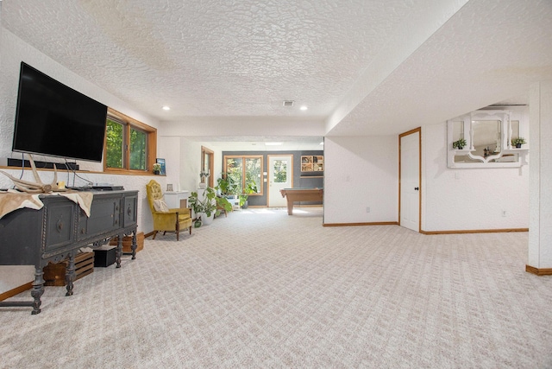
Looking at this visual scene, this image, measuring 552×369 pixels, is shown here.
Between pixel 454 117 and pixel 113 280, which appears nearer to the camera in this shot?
pixel 113 280

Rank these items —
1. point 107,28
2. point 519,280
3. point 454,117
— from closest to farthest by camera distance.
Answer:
1. point 107,28
2. point 519,280
3. point 454,117

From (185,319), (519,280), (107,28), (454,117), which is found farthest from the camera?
(454,117)

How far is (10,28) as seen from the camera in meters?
2.25

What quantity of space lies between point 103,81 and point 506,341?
5.04m

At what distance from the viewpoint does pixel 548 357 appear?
145cm

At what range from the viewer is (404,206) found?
574cm

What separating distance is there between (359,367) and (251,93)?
3.69 m

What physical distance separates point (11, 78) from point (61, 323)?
235 cm

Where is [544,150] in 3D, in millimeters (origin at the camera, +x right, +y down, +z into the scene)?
(3101, -388, 2783)

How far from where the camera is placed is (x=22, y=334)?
5.54 feet

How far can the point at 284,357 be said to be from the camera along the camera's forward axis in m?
1.46

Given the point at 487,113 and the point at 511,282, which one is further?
the point at 487,113

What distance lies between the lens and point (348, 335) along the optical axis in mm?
1669

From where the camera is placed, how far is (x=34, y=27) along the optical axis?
222 cm

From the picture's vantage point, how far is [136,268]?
3041 millimetres

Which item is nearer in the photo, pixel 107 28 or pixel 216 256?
pixel 107 28

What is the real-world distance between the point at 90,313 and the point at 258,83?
10.5 ft

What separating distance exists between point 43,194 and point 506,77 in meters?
4.61

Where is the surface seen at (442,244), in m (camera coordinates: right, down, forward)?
(2.85, 1.02, 4.14)

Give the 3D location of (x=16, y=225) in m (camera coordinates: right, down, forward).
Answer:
(-2.03, 0.32, 1.89)

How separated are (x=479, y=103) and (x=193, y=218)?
20.0 feet

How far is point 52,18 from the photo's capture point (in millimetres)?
2096
